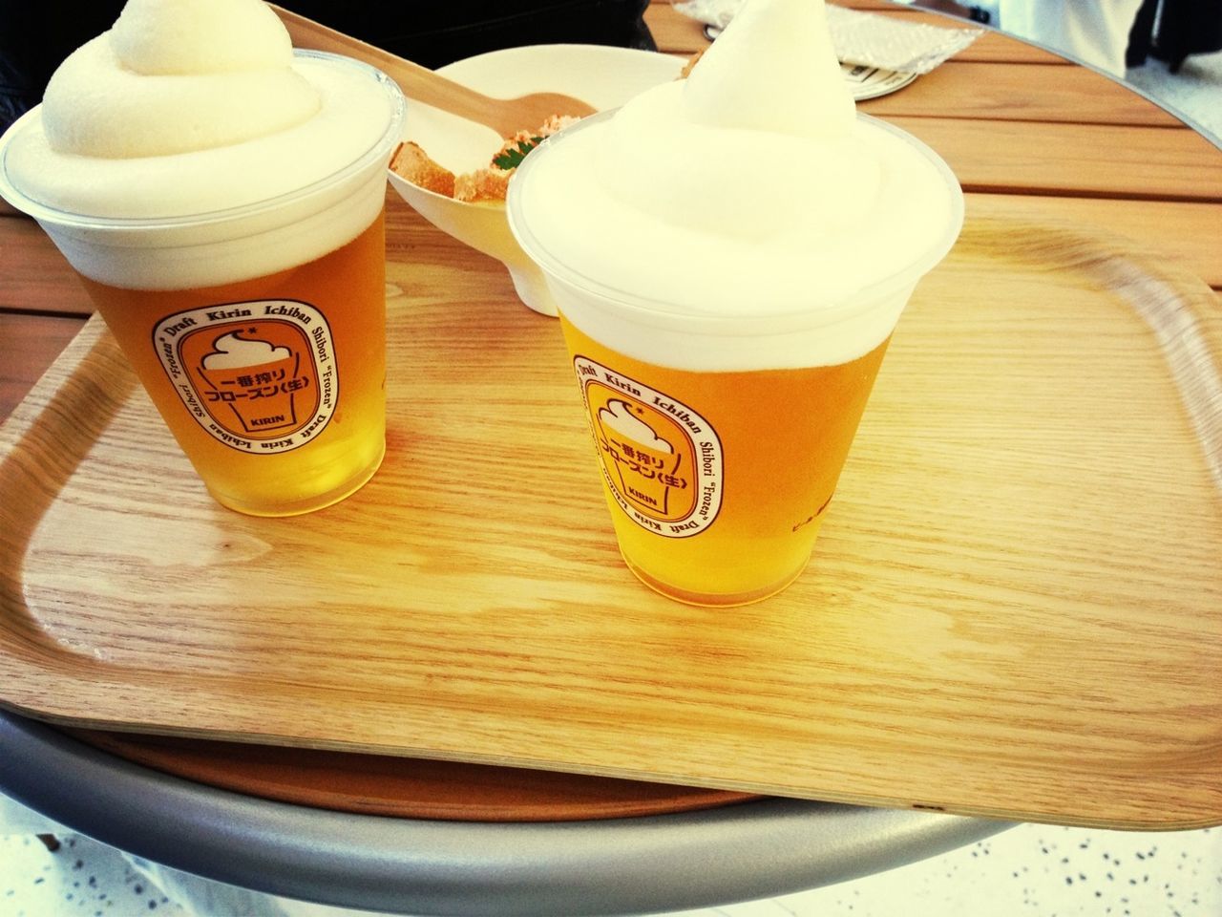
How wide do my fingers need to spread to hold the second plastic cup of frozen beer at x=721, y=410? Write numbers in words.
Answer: nine centimetres
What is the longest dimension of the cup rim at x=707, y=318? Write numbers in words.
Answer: nine centimetres
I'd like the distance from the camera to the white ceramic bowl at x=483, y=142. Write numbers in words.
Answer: forty-six centimetres
